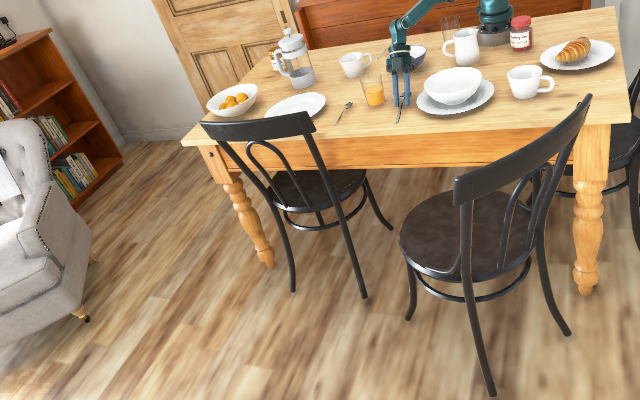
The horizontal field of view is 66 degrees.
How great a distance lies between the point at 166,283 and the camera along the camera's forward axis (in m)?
2.43

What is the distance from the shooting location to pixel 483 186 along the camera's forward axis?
102.1cm

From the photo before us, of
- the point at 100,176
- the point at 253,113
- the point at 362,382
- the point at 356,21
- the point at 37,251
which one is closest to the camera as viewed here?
the point at 362,382

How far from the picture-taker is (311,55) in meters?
2.19

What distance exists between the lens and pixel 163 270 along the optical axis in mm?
2519

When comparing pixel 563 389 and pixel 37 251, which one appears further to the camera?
pixel 37 251

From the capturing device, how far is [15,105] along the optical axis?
9.763 ft

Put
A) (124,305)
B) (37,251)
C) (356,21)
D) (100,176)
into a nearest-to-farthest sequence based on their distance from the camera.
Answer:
(37,251) < (124,305) < (356,21) < (100,176)

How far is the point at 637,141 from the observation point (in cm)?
145.4

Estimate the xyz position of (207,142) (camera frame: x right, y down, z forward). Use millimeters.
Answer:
(-414, -212, 1815)

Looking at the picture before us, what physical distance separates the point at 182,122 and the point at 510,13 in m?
2.59

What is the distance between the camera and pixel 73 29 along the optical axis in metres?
3.45

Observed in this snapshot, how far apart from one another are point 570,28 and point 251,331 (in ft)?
5.34

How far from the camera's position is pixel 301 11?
8.638 feet

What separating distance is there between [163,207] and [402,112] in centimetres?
194.6

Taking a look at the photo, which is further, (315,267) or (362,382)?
(315,267)

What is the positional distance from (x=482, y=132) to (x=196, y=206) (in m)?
1.93

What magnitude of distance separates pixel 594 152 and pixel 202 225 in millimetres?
2003

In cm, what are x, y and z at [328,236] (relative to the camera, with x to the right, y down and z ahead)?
(4.1, 17.5, 235.7)

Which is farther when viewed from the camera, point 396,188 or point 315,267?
point 396,188

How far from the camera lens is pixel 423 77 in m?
1.70

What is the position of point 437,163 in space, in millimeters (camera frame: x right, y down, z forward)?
(370, -115, 1554)

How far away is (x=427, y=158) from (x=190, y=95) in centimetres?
235.0
